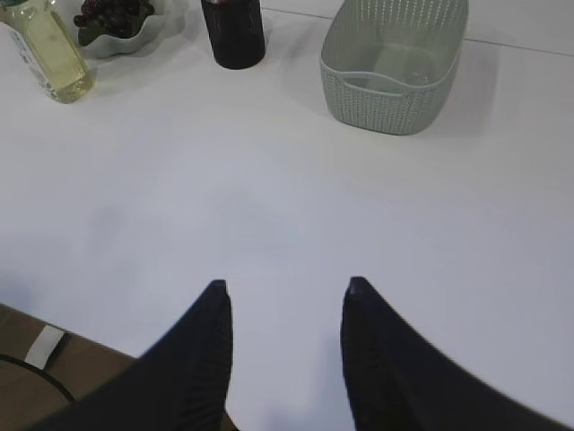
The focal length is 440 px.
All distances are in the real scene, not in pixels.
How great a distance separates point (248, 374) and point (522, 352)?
24.6cm

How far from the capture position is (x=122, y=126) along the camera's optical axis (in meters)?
0.601

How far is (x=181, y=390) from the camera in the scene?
0.070 metres

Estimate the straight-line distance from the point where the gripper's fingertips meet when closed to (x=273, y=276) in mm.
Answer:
340

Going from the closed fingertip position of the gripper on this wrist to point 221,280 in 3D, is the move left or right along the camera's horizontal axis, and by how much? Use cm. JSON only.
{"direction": "left", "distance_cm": 6.8}

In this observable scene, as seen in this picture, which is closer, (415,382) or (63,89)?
(415,382)

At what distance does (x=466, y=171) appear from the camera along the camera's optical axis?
1.693 ft

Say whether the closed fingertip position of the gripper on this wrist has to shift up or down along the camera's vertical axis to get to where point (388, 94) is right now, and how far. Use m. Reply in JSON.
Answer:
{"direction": "up", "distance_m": 0.141}

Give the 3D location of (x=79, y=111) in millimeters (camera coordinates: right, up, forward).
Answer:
(-295, 122, 625)

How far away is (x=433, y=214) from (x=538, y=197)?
117 mm

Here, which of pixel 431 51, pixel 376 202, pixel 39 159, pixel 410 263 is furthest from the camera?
pixel 431 51

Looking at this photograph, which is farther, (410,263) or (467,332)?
(410,263)

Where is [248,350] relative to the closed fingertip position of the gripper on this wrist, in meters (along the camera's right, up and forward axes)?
(-0.036, -0.117, 0.293)

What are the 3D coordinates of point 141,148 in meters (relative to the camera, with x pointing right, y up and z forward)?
(-0.192, 0.065, 0.574)

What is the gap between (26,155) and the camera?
58.2cm

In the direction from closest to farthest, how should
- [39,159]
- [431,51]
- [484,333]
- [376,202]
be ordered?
1. [484,333]
2. [376,202]
3. [39,159]
4. [431,51]

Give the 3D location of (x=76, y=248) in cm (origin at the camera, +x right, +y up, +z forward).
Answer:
(-23.6, -5.5, 49.3)

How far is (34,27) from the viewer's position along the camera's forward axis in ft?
1.823

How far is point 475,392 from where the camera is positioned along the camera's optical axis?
69 mm

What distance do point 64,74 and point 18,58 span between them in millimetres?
160

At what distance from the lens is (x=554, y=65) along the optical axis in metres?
0.604

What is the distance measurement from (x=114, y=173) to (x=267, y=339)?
29.0 cm

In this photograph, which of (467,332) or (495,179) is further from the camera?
(495,179)

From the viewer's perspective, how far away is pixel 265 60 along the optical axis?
25.95 inches

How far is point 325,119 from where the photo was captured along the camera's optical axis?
58.0 cm

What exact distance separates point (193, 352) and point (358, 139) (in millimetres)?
497

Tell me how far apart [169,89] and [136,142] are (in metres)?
0.105
